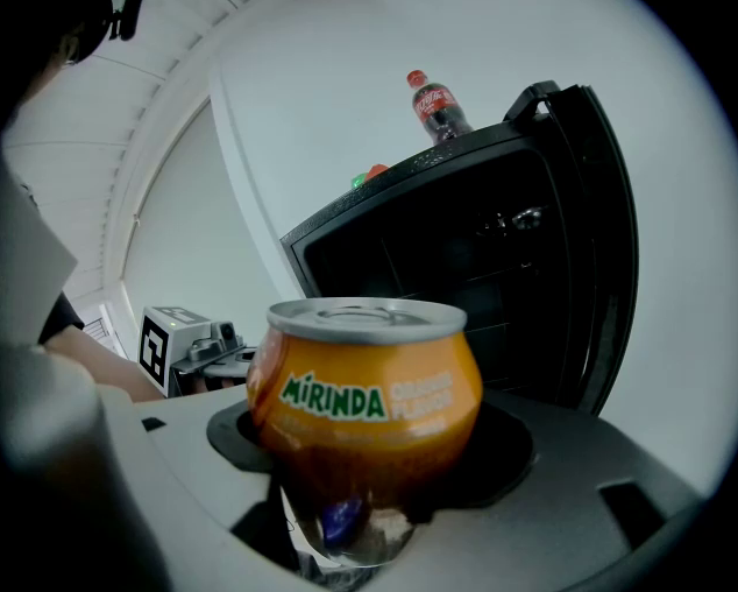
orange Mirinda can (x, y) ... (367, 375)
